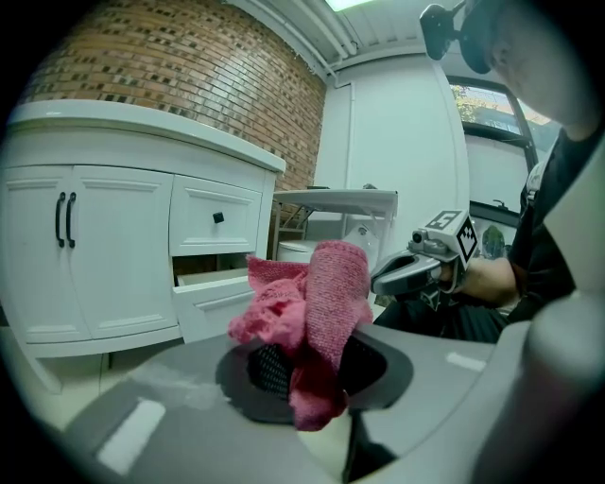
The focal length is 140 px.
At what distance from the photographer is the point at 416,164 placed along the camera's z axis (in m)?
0.904

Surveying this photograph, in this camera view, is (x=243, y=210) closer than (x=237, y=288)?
No

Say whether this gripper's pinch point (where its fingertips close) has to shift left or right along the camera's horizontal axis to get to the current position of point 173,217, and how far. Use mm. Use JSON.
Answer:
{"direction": "left", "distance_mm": 362}

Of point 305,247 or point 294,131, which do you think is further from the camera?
point 294,131

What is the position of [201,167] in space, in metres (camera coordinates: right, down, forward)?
(-0.298, -0.225, 0.332)

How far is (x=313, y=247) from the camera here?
818 mm

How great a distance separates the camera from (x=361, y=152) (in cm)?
116.3

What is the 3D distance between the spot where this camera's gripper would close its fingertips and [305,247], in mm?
707

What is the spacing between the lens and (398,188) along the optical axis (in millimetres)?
998

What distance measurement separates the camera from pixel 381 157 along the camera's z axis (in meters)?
1.065

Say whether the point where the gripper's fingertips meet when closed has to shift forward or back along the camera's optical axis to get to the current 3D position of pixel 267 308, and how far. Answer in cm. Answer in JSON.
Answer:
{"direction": "back", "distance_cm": 3.7}

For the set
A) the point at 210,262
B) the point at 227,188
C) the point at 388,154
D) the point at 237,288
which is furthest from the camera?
the point at 388,154

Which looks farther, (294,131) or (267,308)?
(294,131)

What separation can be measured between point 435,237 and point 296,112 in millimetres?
1607

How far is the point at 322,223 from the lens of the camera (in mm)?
1378

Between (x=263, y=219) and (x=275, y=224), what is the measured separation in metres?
0.526

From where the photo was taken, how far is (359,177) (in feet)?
3.881

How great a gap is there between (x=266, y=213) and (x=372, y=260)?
58.5 centimetres

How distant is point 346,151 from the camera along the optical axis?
1.261 m

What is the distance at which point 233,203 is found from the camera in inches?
17.15

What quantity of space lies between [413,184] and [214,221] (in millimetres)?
1328

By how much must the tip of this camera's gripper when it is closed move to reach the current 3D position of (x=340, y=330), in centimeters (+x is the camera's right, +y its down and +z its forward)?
(1.1, -0.9, -4.3)

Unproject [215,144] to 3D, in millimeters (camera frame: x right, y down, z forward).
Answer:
(-253, -286, 315)

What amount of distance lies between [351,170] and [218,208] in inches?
48.61

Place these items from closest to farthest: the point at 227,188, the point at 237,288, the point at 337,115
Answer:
the point at 237,288 < the point at 227,188 < the point at 337,115

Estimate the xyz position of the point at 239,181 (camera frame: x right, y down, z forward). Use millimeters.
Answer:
(-219, -216, 433)

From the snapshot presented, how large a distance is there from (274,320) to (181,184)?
44.3 cm
